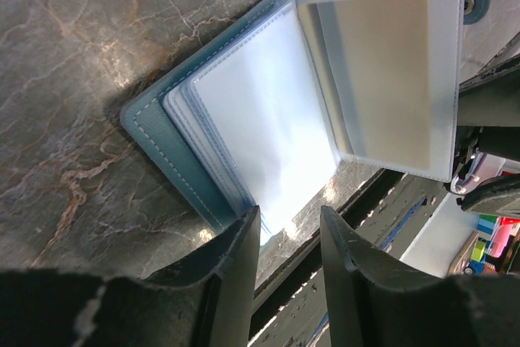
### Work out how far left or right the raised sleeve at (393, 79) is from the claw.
Roughly 4.3 cm to the right for the raised sleeve at (393, 79).

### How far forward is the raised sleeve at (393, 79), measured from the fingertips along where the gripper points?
Around 2.9 cm to go.

